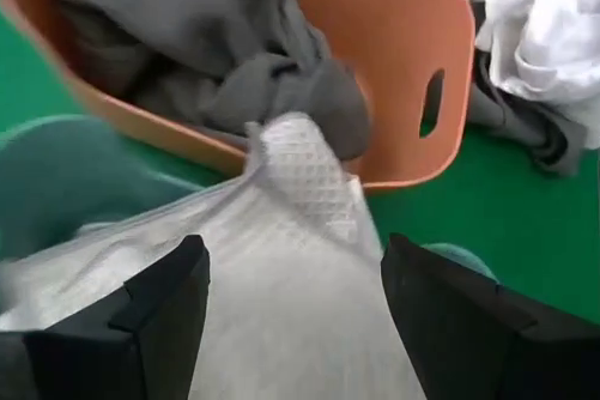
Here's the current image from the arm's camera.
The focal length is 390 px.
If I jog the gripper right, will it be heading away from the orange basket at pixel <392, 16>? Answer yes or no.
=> No.
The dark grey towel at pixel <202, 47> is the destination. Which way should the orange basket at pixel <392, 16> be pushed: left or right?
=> left
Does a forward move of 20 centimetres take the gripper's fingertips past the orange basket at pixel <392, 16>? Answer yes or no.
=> No.
